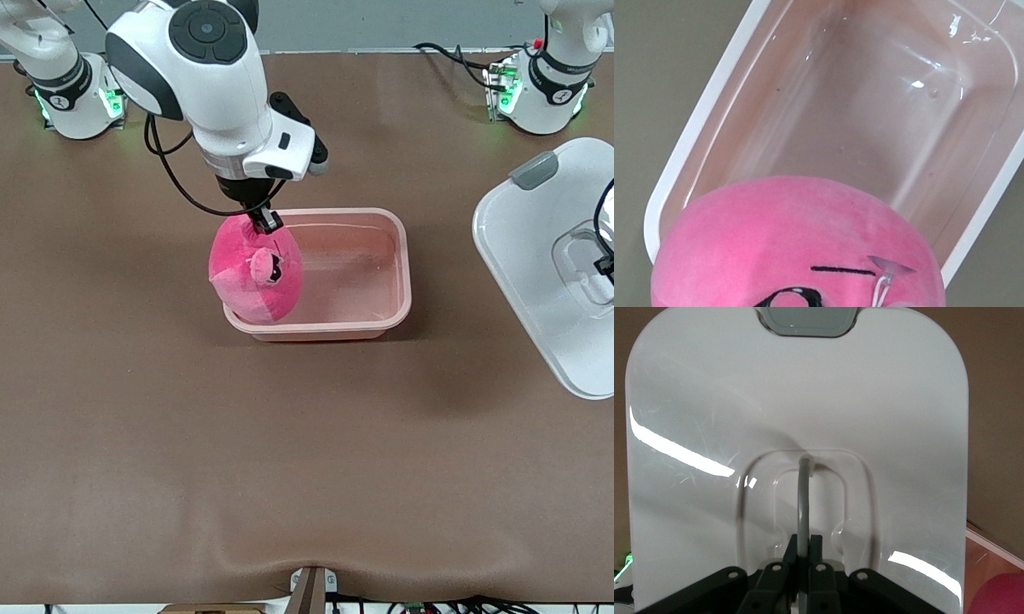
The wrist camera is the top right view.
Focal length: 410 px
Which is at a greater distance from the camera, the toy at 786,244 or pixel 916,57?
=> Pixel 916,57.
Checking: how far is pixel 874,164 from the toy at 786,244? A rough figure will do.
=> 259 mm.
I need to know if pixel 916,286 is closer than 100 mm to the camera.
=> No.
